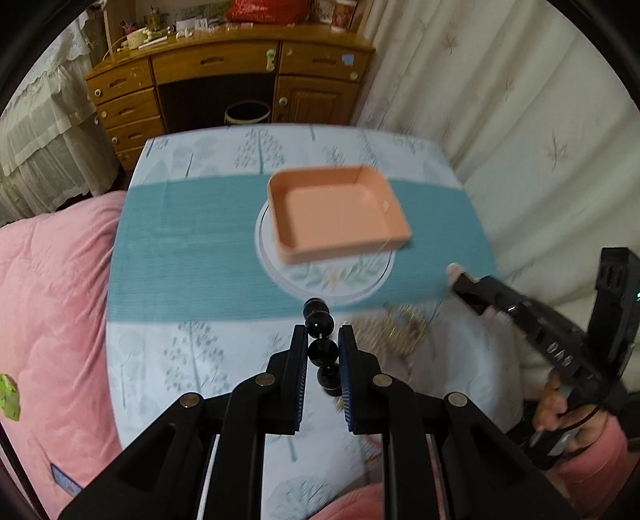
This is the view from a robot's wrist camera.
<question>Let me know the depth of pixel column 392, row 213. Measure in cm. Round it. Format: JSON</question>
<answer>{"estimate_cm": 34}</answer>
<question>Let me know the depth of pixel column 280, row 376. Measure in cm. Round it. Format: JSON</question>
<answer>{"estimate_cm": 8}</answer>
<question>Let me know the depth of pixel column 517, row 199. Measure in cm. Round it. Format: JSON</question>
<answer>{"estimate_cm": 33}</answer>
<question>Let me know the depth of pixel column 259, row 209. Measure in cm. Round it. Format: JSON</question>
<answer>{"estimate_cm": 34}</answer>
